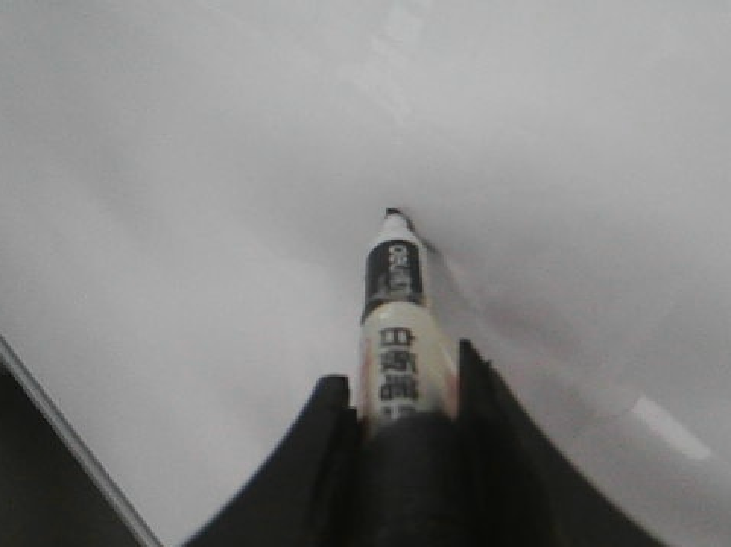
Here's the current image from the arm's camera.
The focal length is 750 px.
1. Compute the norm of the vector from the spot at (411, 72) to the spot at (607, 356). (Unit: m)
Close to 0.083 m.
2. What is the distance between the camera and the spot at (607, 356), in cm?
Around 17.5 cm.
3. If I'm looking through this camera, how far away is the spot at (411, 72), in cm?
That's 18.3 cm.
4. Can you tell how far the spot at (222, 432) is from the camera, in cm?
It's 30.8 cm away.
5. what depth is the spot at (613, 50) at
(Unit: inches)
I'd estimate 5.8 in.
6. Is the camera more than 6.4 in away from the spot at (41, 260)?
yes
